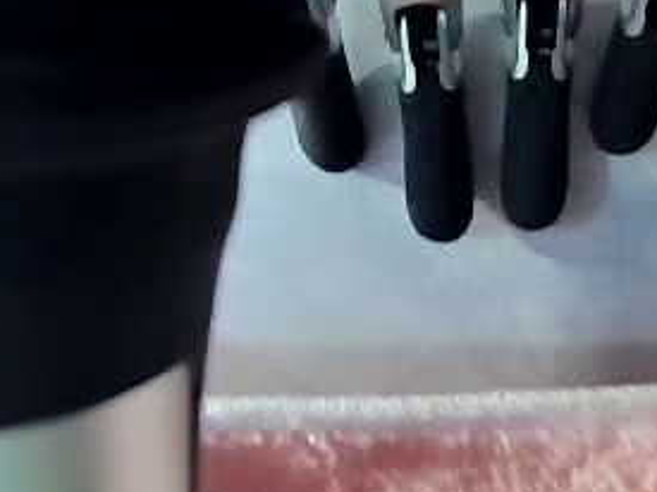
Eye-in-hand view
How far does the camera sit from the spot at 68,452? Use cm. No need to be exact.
5 cm
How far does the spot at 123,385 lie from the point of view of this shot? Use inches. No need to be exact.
2 in
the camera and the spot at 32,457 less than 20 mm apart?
No
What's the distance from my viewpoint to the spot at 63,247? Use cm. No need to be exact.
5 cm
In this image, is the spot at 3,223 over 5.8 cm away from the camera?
No
